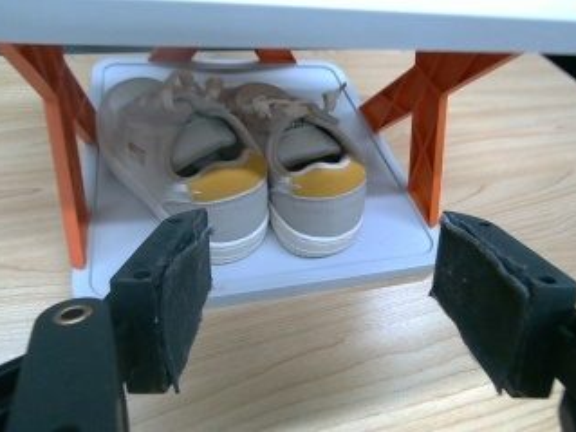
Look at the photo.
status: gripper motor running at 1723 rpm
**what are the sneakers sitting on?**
they're on the white lower shelf of the rack.

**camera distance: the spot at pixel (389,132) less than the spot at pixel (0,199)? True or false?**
false

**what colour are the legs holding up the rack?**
the rack's legs are orange.

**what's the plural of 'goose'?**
geese

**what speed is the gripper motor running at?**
1723 rpm

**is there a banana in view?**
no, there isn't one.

